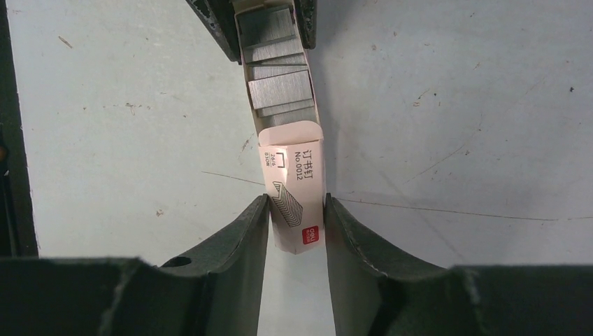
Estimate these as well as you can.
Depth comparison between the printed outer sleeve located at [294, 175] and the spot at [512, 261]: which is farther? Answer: Probably the spot at [512, 261].
